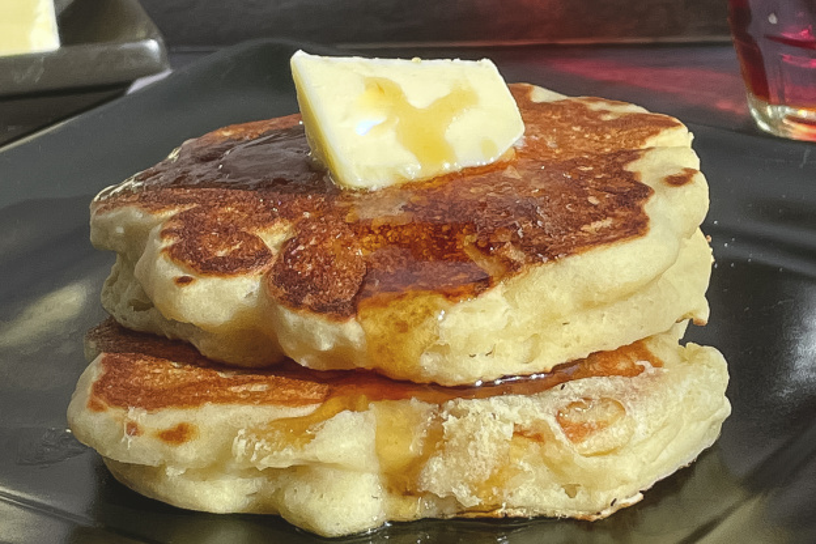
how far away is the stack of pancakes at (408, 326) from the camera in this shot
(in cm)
25.9 centimetres
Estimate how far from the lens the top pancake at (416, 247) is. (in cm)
27.4 centimetres
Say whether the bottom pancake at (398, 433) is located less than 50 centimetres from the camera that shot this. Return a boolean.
true
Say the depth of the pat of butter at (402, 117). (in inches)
11.6 inches
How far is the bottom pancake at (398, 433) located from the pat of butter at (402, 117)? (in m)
0.066 metres
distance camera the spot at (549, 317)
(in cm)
26.3 centimetres
